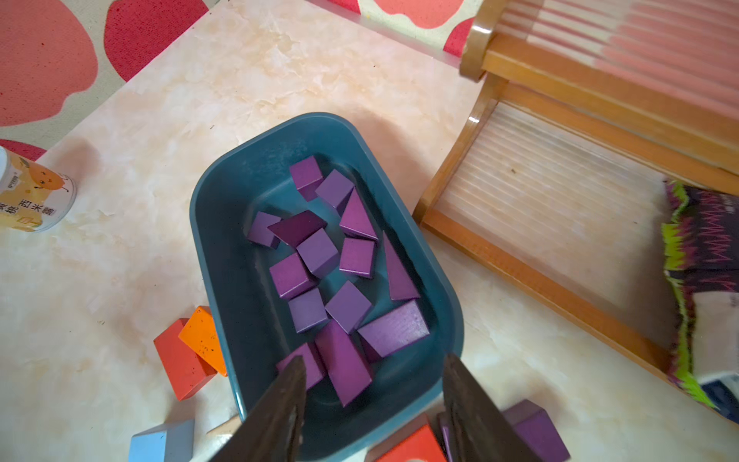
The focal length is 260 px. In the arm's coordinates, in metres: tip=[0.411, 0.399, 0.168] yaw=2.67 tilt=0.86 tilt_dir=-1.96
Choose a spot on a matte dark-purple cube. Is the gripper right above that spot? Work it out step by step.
Matte dark-purple cube: at (306, 174)
Going straight down, the gripper lands at: (385, 353)
Gap right in the picture ~ -0.080 m
Gap up in the picture ~ 0.157 m
Picture right, in the arm's axes = (cos(yaw), sin(yaw)) = (cos(2.67), sin(2.67)) = (-0.891, 0.454)
Picture up, in the arm's axes = (-sin(yaw), cos(yaw)) = (-0.454, -0.891)
Move = gap right * picture right + gap up * picture up = -0.080 * (-0.891, 0.454) + 0.157 * (-0.454, -0.891) = (0.000, -0.176) m
Goal = tip + move = (0.411, 0.399) + (0.000, -0.176) = (0.411, 0.223) m
Length of the move = sqrt(0.000**2 + (-0.176)**2) = 0.176 m
Lined up (within 0.02 m)? 0.176 >= 0.02, so no
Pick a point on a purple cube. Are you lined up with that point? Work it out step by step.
Purple cube: at (350, 372)
Going straight down, the gripper lands at: (385, 353)
Gap right in the picture ~ -0.028 m
Gap up in the picture ~ -0.014 m
Picture right, in the arm's axes = (cos(yaw), sin(yaw)) = (cos(2.67), sin(2.67)) = (-0.891, 0.454)
Picture up, in the arm's axes = (-sin(yaw), cos(yaw)) = (-0.454, -0.891)
Move = gap right * picture right + gap up * picture up = -0.028 * (-0.891, 0.454) + (-0.014) * (-0.454, -0.891) = (0.031, 0.000) m
Goal = tip + move = (0.411, 0.399) + (0.031, 0.000) = (0.442, 0.399) m
Length of the move = sqrt(0.031**2 + 0.000**2) = 0.031 m
Lined up (within 0.02 m)? 0.031 >= 0.02, so no
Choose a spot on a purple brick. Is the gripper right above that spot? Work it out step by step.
Purple brick: at (293, 230)
Going straight down, the gripper lands at: (385, 353)
Gap right in the picture ~ -0.088 m
Gap up in the picture ~ 0.100 m
Picture right, in the arm's axes = (cos(yaw), sin(yaw)) = (cos(2.67), sin(2.67)) = (-0.891, 0.454)
Picture up, in the arm's axes = (-sin(yaw), cos(yaw)) = (-0.454, -0.891)
Move = gap right * picture right + gap up * picture up = -0.088 * (-0.891, 0.454) + 0.100 * (-0.454, -0.891) = (0.033, -0.129) m
Goal = tip + move = (0.411, 0.399) + (0.033, -0.129) = (0.444, 0.270) m
Length of the move = sqrt(0.033**2 + (-0.129)**2) = 0.133 m
Lined up (within 0.02 m)? 0.133 >= 0.02, so no
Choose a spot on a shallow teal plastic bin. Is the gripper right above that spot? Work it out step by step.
Shallow teal plastic bin: at (244, 185)
Going straight down, the gripper lands at: (385, 353)
Gap right in the picture ~ -0.146 m
Gap up in the picture ~ 0.147 m
Picture right, in the arm's axes = (cos(yaw), sin(yaw)) = (cos(2.67), sin(2.67)) = (-0.891, 0.454)
Picture up, in the arm's axes = (-sin(yaw), cos(yaw)) = (-0.454, -0.891)
Move = gap right * picture right + gap up * picture up = -0.146 * (-0.891, 0.454) + 0.147 * (-0.454, -0.891) = (0.063, -0.197) m
Goal = tip + move = (0.411, 0.399) + (0.063, -0.197) = (0.474, 0.202) m
Length of the move = sqrt(0.063**2 + (-0.197)**2) = 0.207 m
Lined up (within 0.02 m)? 0.207 >= 0.02, so no
